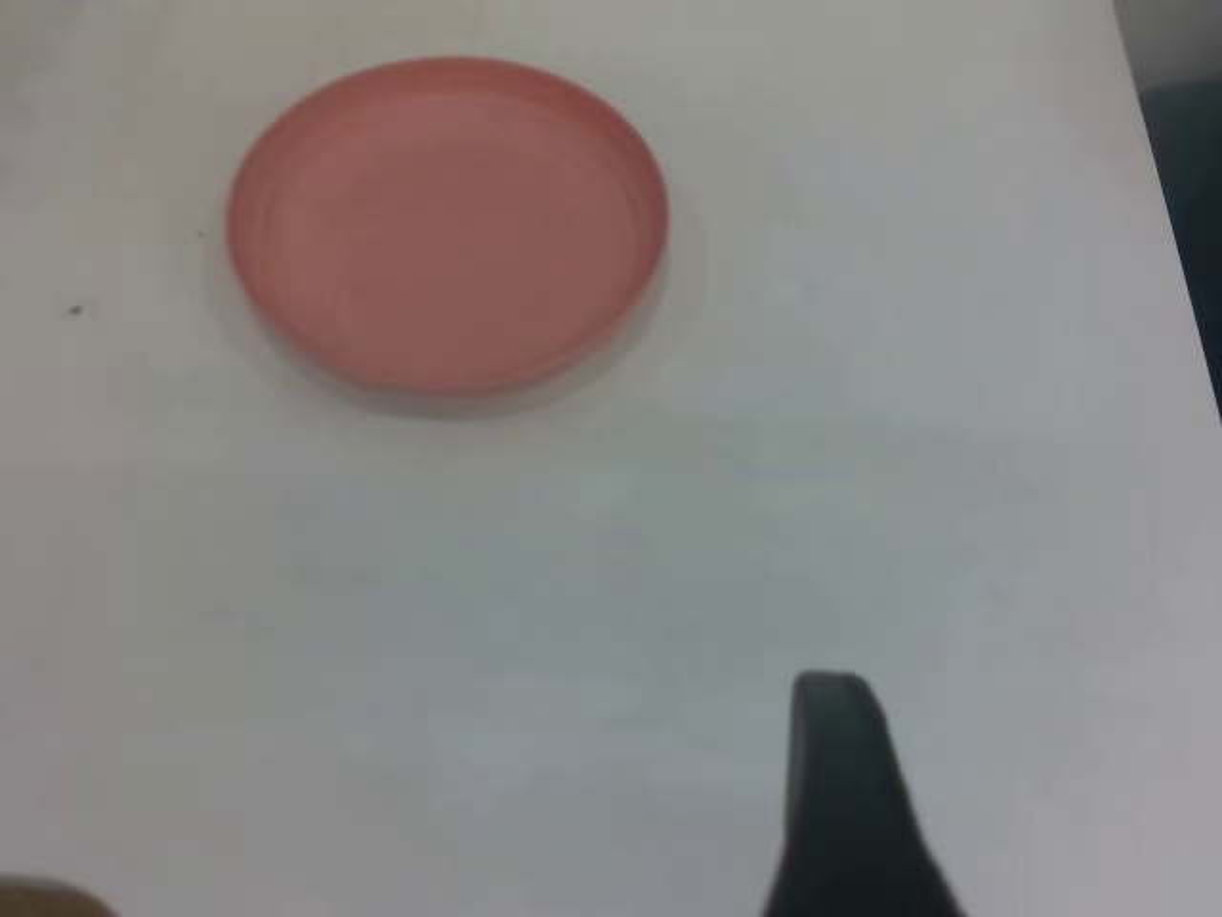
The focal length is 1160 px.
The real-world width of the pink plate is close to twenty centimetres.
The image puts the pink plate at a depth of fifty-six centimetres.
